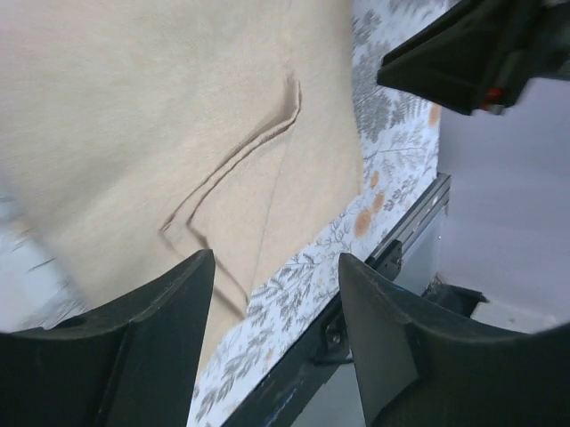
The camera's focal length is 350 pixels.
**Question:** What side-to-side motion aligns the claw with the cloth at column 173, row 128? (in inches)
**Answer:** left: 2.5

